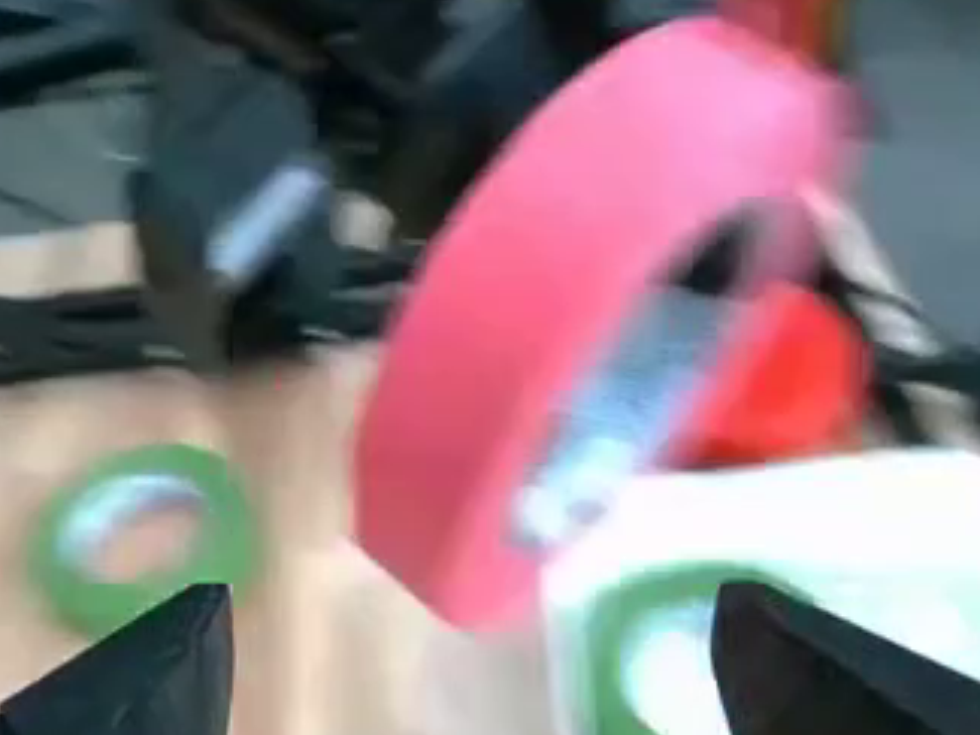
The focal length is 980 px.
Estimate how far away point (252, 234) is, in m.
0.169
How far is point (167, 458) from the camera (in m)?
0.579
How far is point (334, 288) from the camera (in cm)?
66.1
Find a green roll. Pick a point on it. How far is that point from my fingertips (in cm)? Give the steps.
Where the fingertips would meet: pixel (490, 619), depth ≈ 10.9 cm
Green roll: pixel (158, 476), depth ≈ 57.2 cm
Forward = object depth − fingertip depth = 57.2 − 10.9 = 46.3 cm
Right of the fingertips ≈ -14.9 cm
Down from the fingertips ≈ -0.4 cm
Straight-line distance = √(forward² + right² + down²) = √(46.3² + (-14.9)² + (-0.4)²) = 48.6 cm
